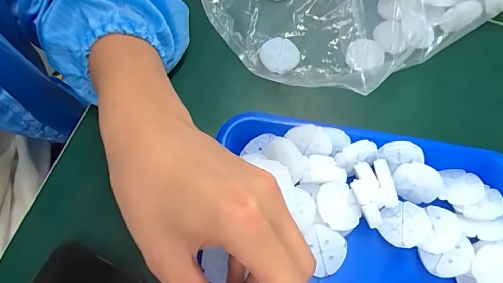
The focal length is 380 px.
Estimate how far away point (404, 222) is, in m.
0.28
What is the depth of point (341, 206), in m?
0.28
